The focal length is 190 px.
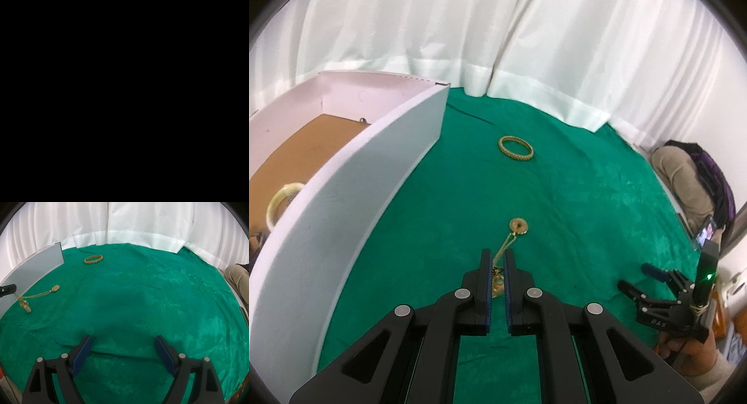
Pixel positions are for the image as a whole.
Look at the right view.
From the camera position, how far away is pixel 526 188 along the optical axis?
284mm

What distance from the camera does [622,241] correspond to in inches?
10.74

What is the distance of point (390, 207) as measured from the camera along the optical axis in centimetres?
19.4

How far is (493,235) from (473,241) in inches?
0.97

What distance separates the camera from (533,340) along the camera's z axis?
0.477 ft

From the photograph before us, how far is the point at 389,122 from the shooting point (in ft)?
0.450

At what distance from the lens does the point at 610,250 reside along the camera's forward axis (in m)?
0.251

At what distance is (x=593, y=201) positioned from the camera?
12.54 inches

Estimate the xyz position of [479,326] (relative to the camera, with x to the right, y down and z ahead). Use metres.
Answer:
(-0.006, 0.046, 0.061)

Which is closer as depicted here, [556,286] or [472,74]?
[556,286]

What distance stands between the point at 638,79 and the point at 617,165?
0.450m

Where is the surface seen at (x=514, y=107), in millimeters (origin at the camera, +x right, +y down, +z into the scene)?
(47, -261, 492)

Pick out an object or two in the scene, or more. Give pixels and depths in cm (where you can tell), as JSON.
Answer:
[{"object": "seated person", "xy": [687, 186]}, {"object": "gold bangle", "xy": [516, 147]}, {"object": "gold chain necklace", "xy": [518, 228]}, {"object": "white box", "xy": [349, 198], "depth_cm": 11.5}, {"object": "pale green bangle", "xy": [278, 199]}]

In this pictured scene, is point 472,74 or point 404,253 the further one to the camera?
point 472,74

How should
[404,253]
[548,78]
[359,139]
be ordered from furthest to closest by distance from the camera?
[548,78]
[404,253]
[359,139]

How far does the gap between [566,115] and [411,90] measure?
18.64 inches

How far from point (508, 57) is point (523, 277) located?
0.535 meters

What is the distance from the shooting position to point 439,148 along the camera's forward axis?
0.941ft
